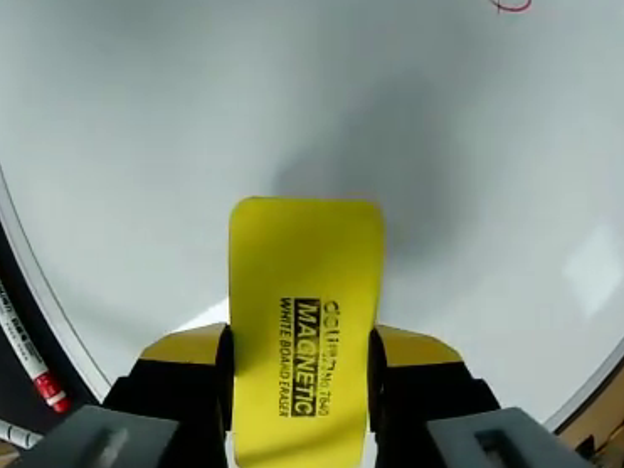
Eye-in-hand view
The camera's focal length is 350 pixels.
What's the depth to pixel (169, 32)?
about 16.3 centimetres

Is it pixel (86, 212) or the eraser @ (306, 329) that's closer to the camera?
the eraser @ (306, 329)

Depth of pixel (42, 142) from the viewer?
about 16.5 centimetres

